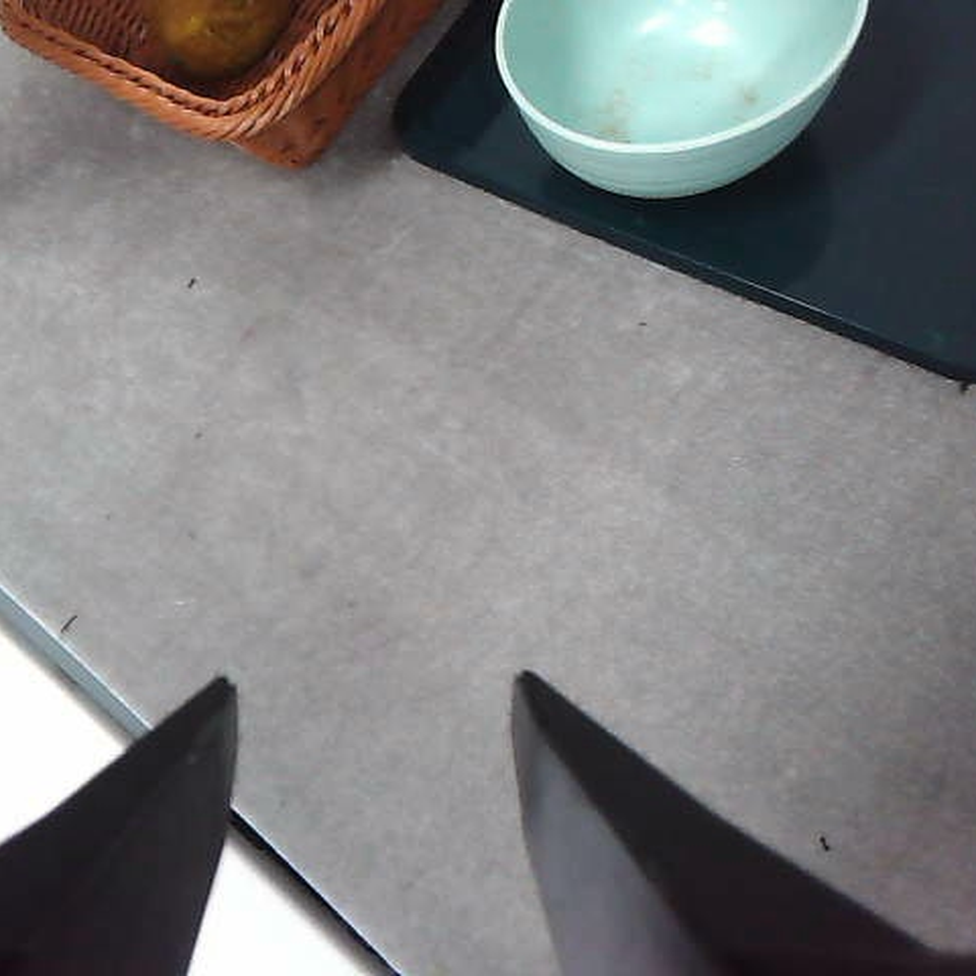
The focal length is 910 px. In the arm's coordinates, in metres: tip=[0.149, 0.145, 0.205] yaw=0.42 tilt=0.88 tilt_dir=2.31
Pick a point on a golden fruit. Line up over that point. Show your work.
Golden fruit: pixel (212, 31)
Spot straight below the gripper: (579, 832)
Gap right in the image ≈ -0.121 m
Gap up in the image ≈ 0.329 m
Image right, in the arm's axes = (cos(yaw), sin(yaw)) = (cos(0.42), sin(0.42)) = (0.913, 0.408)
Image up, in the arm's axes = (-sin(yaw), cos(yaw)) = (-0.408, 0.913)
Move = gap right × image right + gap up × image up = -0.121 × (0.913, 0.408) + 0.329 × (-0.408, 0.913) = (-0.245, 0.251) m
New position = tip + move = (0.149, 0.145) + (-0.245, 0.251) = (-0.096, 0.396) m
Length of the move = √((-0.245)² + 0.251²) = 0.351 m
Already lined up (within 0.02 m)? 0.351 ≥ 0.02, so no
